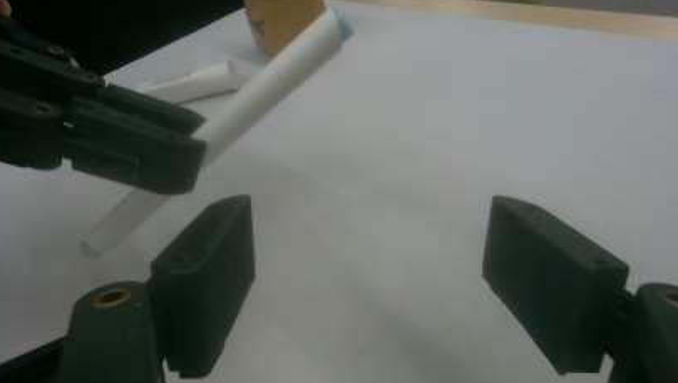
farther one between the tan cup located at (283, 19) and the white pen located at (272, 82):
The tan cup
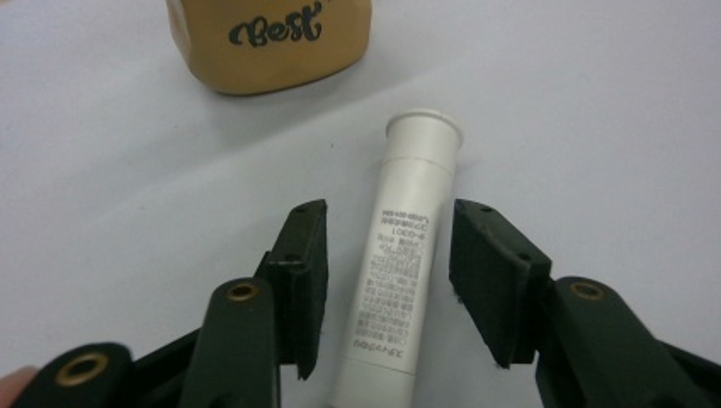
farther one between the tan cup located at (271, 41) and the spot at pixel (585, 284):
The tan cup located at (271, 41)
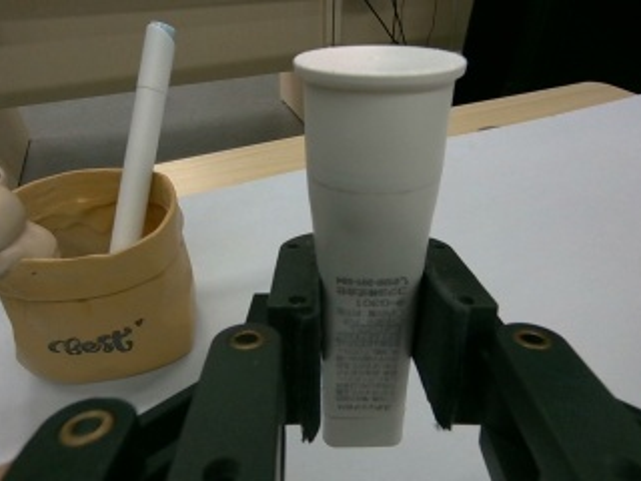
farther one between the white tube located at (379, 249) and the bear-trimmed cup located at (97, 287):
The bear-trimmed cup
